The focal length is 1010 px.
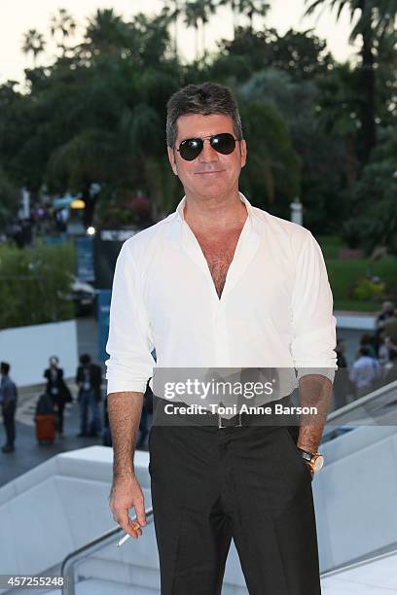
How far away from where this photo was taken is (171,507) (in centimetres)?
283

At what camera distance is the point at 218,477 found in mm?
2770

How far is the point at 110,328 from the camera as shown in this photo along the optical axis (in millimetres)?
2975

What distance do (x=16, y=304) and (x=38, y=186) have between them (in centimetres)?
2925

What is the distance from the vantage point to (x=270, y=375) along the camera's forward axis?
2.88 metres

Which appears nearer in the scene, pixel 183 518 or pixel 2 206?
pixel 183 518

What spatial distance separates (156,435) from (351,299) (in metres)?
31.9

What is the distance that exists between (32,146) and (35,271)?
27.6 meters

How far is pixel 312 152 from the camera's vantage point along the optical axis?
182ft

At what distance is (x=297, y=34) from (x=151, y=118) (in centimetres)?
2759

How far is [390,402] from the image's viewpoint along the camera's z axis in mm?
5105

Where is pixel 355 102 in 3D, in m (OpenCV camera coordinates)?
(6.50, -8.07, 41.78)

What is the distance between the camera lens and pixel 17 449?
17.7m

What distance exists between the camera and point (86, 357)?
1750 centimetres

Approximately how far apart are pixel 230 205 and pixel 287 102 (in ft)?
178

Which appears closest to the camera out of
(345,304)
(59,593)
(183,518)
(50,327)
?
(183,518)

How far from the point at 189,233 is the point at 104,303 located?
17.3m

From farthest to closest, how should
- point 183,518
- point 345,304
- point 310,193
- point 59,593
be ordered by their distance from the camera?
point 310,193 → point 345,304 → point 59,593 → point 183,518

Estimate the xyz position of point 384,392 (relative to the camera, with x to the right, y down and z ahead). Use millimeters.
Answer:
(952, 485, 5160)

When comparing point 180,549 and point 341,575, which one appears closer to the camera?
point 180,549

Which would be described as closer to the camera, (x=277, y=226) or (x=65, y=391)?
(x=277, y=226)

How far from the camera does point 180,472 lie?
281 centimetres

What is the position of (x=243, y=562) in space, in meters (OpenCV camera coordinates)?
(0.13, 0.75, 2.85)
